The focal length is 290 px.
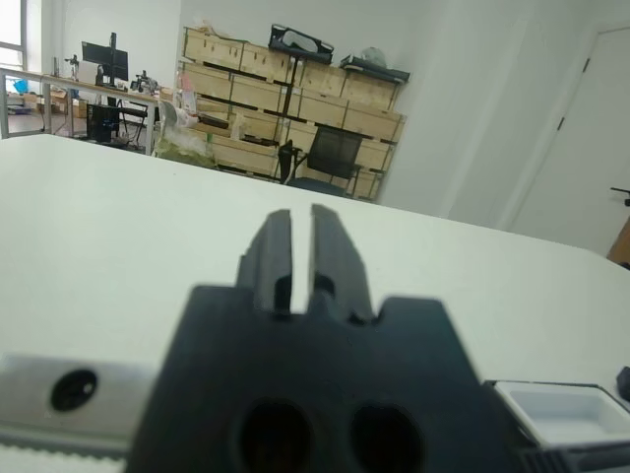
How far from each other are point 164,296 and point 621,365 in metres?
0.428

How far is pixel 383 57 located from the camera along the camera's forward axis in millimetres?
2378

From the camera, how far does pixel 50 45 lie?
2862 mm

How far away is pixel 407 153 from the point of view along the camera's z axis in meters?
2.584

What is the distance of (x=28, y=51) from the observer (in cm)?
287.8

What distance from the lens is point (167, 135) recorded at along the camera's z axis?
6.902 feet

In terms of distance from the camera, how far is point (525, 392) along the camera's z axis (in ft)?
0.589

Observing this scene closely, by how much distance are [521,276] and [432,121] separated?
2436 millimetres

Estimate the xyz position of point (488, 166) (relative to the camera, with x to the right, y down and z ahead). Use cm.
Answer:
(171.4, -64.6, 260.2)

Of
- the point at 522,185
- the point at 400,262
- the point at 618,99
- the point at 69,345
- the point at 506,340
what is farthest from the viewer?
the point at 522,185

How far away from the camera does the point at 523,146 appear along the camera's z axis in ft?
8.263

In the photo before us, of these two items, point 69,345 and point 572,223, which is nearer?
point 69,345

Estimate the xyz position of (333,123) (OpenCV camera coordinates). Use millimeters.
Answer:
(283, -913, 2320)

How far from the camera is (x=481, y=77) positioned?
236.0 cm

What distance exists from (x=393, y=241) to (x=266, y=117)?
7.012 feet

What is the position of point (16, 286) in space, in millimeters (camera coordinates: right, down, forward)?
(-187, 32, 190)

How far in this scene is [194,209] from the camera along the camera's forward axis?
0.400m

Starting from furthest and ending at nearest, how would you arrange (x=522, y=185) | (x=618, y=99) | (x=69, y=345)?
(x=522, y=185) → (x=618, y=99) → (x=69, y=345)

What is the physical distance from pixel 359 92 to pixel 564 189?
181.0 centimetres

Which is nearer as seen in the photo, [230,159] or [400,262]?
[400,262]

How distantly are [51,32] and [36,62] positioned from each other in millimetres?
350

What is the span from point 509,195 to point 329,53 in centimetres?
204.5

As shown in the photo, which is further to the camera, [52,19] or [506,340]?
[52,19]
